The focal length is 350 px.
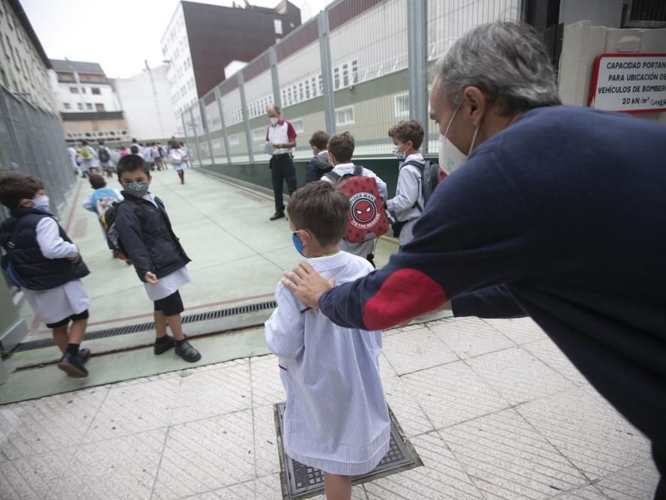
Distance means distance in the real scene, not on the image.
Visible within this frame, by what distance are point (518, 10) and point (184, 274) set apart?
3.93 metres

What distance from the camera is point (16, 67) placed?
13262 millimetres

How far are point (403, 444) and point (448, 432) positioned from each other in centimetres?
29

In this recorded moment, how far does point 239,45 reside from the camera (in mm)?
37558

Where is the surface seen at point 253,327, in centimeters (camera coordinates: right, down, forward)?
(-76, 74, 336)

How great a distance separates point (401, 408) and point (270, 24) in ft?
160

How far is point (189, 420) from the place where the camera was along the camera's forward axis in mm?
2318

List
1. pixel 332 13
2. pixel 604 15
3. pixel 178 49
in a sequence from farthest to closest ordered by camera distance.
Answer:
pixel 178 49, pixel 332 13, pixel 604 15

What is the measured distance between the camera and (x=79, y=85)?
52005 millimetres

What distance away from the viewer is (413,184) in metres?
3.06

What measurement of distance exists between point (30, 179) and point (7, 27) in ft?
54.0

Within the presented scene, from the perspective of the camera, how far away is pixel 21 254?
2.61m

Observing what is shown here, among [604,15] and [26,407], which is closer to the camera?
[26,407]

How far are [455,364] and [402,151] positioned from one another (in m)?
1.85

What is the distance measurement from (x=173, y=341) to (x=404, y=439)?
7.14 feet

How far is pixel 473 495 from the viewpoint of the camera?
1721mm

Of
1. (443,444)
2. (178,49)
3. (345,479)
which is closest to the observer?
(345,479)

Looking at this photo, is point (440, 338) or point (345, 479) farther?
point (440, 338)

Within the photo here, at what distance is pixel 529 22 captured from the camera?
328cm

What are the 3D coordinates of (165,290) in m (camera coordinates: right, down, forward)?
(-1.37, 0.33, 2.86)

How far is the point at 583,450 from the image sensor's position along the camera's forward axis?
6.24ft

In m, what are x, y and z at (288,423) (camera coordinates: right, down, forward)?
(-0.20, 0.79, 1.60)

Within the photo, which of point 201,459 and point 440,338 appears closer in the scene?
point 201,459
